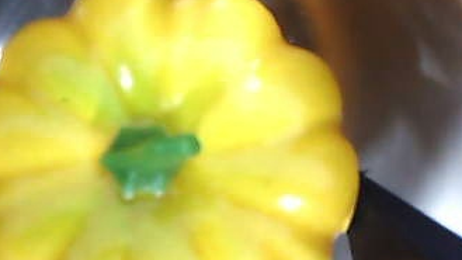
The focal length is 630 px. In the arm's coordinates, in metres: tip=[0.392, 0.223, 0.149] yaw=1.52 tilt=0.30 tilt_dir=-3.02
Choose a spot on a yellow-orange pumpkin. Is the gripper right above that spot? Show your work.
Yellow-orange pumpkin: at (150, 174)
Where the gripper would land: (159, 197)
Offset right in the picture ≈ -0.001 m
Offset up in the picture ≈ 0.012 m
Picture right, in the arm's axes = (cos(yaw), sin(yaw)) = (cos(1.52), sin(1.52)) = (0.051, 0.999)
Picture up, in the arm's axes = (-sin(yaw), cos(yaw)) = (-0.999, 0.051)
Move = offset right × picture right + offset up × picture up = -0.001 × (0.051, 0.999) + 0.012 × (-0.999, 0.051) = (-0.012, 0.000) m
Goal = tip + move = (0.392, 0.223) + (-0.012, 0.000) = (0.380, 0.223) m
Distance to move = √((-0.012)² + 0.000²) = 0.012 m
Lined up (within 0.02 m)? 0.012 < 0.02, so yes
